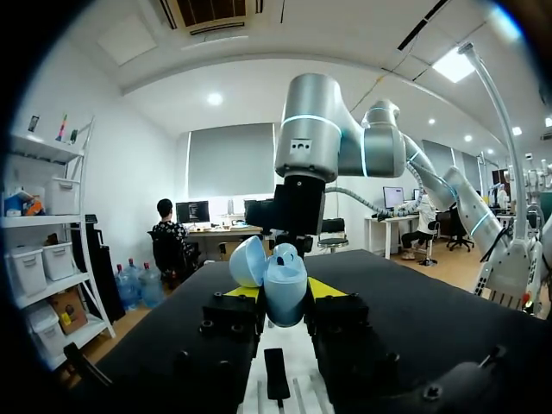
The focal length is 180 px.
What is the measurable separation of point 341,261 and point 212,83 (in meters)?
2.216

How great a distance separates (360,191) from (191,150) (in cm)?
305.6

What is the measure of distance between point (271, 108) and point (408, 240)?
9.508 feet

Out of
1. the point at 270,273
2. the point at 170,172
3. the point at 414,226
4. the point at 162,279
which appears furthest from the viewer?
the point at 414,226

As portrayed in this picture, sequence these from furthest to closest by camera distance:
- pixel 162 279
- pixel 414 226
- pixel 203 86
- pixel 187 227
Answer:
pixel 414 226 > pixel 187 227 > pixel 162 279 > pixel 203 86

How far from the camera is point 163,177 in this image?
2.498 meters

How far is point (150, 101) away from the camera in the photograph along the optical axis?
1.566 meters

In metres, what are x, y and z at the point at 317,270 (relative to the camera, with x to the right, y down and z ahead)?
(0.103, 0.187, 0.541)

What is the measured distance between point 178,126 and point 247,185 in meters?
1.655

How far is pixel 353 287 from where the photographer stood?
388mm

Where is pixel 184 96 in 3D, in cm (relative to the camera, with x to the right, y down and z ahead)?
(-129.2, -146.9, 172.8)

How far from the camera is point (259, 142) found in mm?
2934

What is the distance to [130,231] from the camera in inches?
66.03

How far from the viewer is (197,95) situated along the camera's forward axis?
5.861 ft

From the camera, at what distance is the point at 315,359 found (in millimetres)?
171

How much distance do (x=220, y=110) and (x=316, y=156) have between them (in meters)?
2.717

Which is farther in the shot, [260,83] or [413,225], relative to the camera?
[413,225]

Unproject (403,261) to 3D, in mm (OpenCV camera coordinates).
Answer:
(1880, 814, 2363)

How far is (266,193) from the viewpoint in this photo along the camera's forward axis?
2.928 meters

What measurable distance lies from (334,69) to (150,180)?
2858 mm

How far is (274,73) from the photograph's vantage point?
1614 mm

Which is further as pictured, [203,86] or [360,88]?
[360,88]

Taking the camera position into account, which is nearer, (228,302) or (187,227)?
(228,302)
